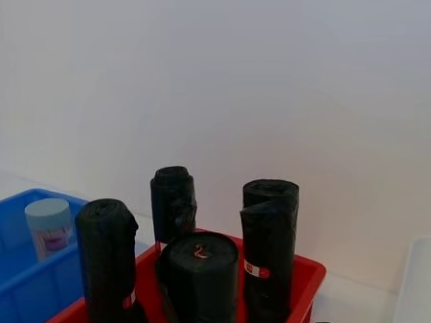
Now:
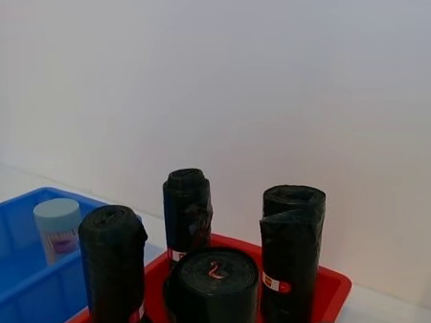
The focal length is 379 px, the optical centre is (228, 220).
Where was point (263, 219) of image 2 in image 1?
[243, 209]
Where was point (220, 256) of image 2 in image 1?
[205, 240]
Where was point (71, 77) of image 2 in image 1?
[57, 82]
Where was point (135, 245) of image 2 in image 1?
[127, 235]
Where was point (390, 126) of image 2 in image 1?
[358, 125]
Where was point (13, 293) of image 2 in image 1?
[10, 286]
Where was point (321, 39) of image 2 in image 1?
[293, 46]
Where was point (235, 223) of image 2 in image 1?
[218, 220]
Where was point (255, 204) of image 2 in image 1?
[235, 200]
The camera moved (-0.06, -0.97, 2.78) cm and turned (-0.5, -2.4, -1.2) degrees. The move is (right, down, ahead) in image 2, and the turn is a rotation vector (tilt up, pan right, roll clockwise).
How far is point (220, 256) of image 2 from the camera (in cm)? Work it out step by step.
Match in image 1: (205, 240)
Lens distortion: small
Without the rotation = (205, 240) rotated by (0.5, 2.4, 1.2) degrees = (221, 236)
Shift in y = 236 - 256 = -20 px
Pixels from centre = 236 - 220 = 16 px
Depth = (focal length * move down - pixels from centre * move ahead) / shift = (379 * (-0.97) - 16 * 2.78) / (-20) = (-367.63 - 44.48) / (-20) = -412.11 / (-20) = 20.6 cm
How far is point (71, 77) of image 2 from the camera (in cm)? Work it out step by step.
Match in image 1: (57, 82)
Lens distortion: small
Without the rotation = (57, 82) rotated by (0.5, 2.4, 1.2) degrees = (78, 77)
Shift in x = 78 - 71 = 7 px, too small to triangulate
Depth by eye ≈ 57.1 cm
